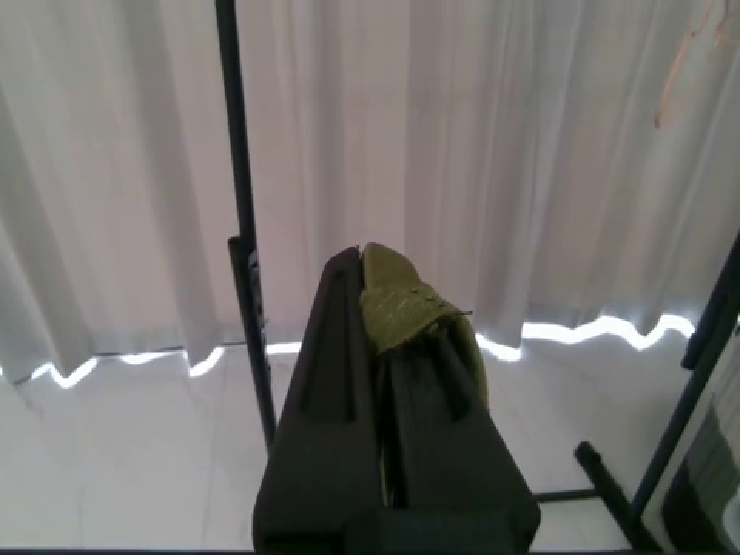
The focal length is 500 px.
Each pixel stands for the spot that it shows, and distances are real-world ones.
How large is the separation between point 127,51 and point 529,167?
3.292 ft

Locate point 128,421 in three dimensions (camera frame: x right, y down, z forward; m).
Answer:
(-0.657, 0.394, 1.313)

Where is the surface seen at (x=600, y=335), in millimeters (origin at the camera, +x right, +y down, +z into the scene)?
(728, 184, 1672)

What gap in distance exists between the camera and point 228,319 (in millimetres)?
1489

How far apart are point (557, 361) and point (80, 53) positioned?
1.508 metres

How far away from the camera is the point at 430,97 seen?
123.1 cm

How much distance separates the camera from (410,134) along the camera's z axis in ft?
4.170

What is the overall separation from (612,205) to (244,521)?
1.258 metres

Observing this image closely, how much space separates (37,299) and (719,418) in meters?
1.545

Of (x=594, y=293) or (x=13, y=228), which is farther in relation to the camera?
(x=594, y=293)

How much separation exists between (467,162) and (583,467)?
2.617ft

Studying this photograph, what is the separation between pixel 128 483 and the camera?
1166 mm

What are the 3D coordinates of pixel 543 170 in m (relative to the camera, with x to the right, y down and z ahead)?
(0.441, -0.275, 1.340)

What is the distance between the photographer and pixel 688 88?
1306mm

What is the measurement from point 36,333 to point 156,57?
0.861m

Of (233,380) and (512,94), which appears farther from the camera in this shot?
(233,380)

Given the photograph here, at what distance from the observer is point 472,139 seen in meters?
1.294

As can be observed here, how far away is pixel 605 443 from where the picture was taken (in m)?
1.330

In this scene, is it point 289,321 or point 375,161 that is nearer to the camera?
point 375,161

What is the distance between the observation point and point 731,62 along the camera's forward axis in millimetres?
1264

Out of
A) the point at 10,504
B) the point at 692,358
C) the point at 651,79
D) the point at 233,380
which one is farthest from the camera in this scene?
the point at 233,380

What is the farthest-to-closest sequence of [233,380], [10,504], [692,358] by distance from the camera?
[233,380] → [10,504] → [692,358]

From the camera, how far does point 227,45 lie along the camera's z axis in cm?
49.2
